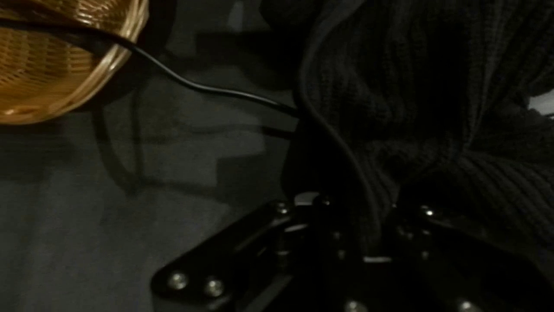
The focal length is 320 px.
Straight-line distance, point (181, 269) to the wicker basket near (65, 102)? Answer in inches. Digits only.
Answer:
5.3
Tell me the distance from the camera to point (65, 56). Answer in inches. Digits only.
Answer:
9.1
In this picture, how far from the camera is point (53, 186)? Answer in inches. Digits only.
Answer:
9.4
From where this photo was taken, how far away is the wicker basket near (65, 102)? Answer in inches. Digits only.
Answer:
6.7
Which sits in front relative to the camera, point (277, 116) or point (181, 269)?
Answer:
point (181, 269)
For this image, determine the depth of point (53, 145). Answer in inches. Digits only.
Answer:
9.4
need distance point (277, 116) to point (16, 37)
Answer in inches. Digits only.
Answer:
8.0
What depth does the camera see point (16, 37) at? Answer in inches. Digits only.
Answer:
9.2
